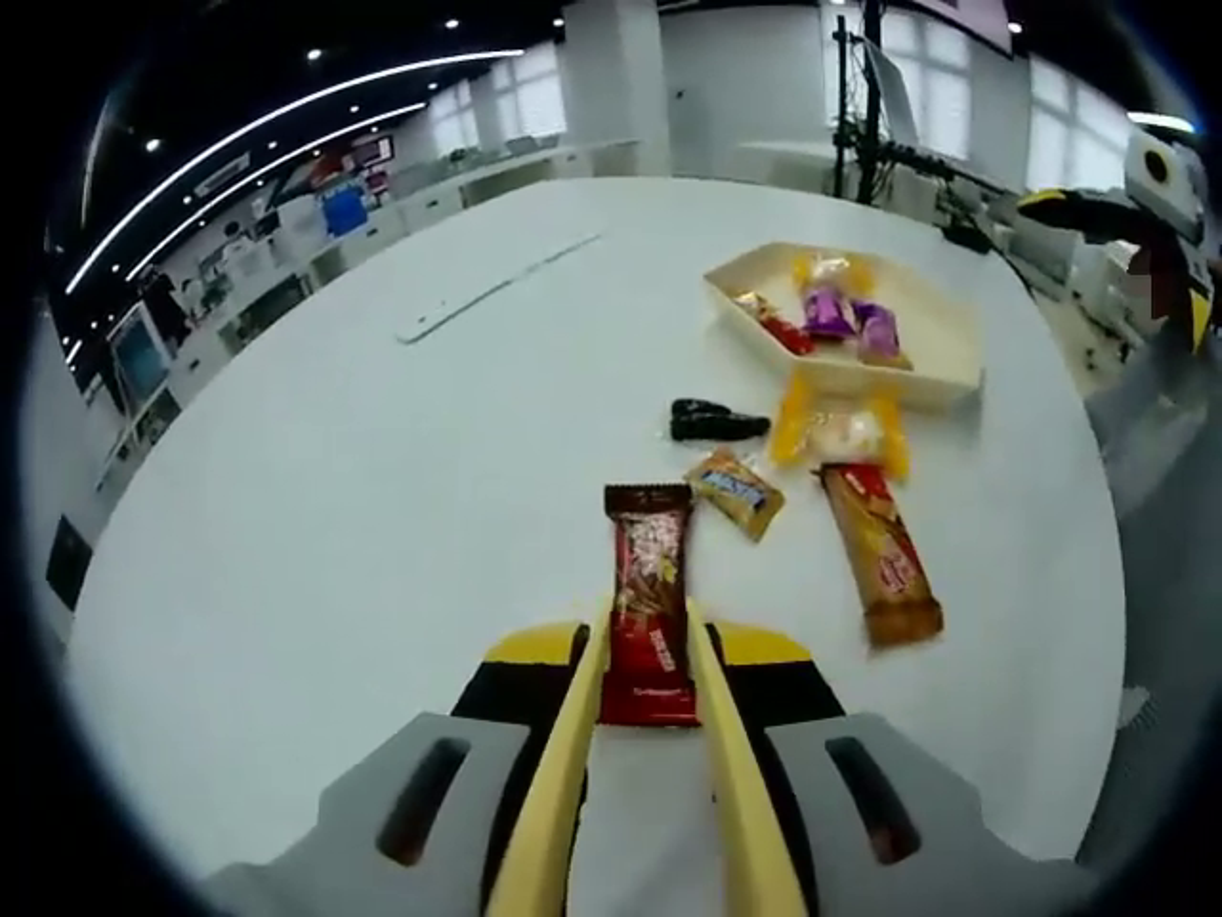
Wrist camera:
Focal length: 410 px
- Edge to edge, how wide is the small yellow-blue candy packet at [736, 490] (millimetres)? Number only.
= 23
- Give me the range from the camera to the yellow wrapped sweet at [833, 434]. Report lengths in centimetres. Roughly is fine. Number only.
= 17
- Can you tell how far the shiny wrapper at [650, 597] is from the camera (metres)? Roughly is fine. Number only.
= 0.14
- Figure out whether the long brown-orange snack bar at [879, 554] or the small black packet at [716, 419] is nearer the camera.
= long brown-orange snack bar
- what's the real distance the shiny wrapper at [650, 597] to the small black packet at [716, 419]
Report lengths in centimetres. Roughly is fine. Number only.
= 10
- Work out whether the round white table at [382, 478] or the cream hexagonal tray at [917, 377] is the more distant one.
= round white table
